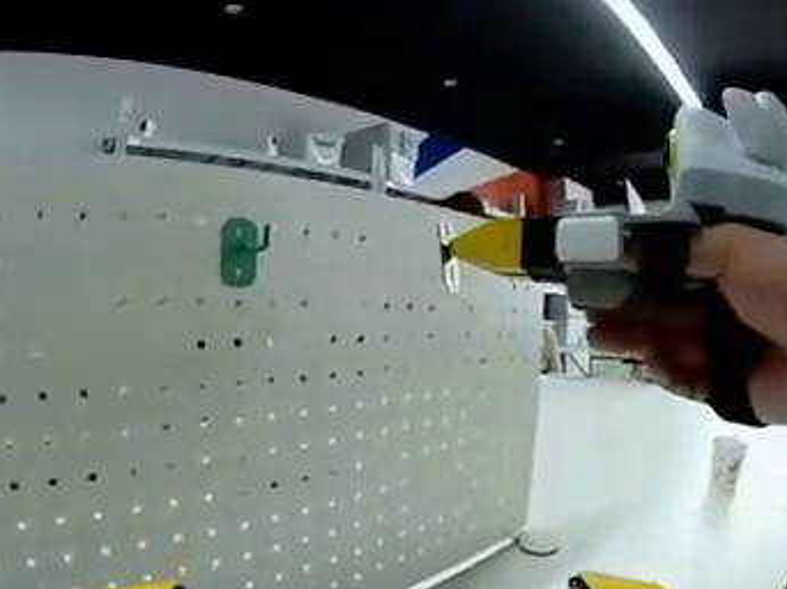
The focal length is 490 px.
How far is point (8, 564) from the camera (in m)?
0.216
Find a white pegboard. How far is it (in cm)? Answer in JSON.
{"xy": [26, 412], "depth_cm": 22.6}
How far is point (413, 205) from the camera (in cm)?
39.8
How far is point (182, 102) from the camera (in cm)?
245.1
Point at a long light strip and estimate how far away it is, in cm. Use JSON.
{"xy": [633, 26], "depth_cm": 183.3}
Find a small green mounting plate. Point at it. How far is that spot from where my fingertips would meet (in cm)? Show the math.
Where the fingertips would meet: at (363, 546), depth ≈ 12.4 cm
Small green mounting plate: at (245, 240), depth ≈ 30.4 cm
Forward = object depth - fingertip depth = 30.4 - 12.4 = 18.0 cm
Right of the fingertips ≈ -8.1 cm
Down from the fingertips ≈ -12.8 cm
Distance = sqrt(forward^2 + right^2 + down^2) = sqrt(18.0^2 + (-8.1)^2 + (-12.8)^2) = 23.5 cm
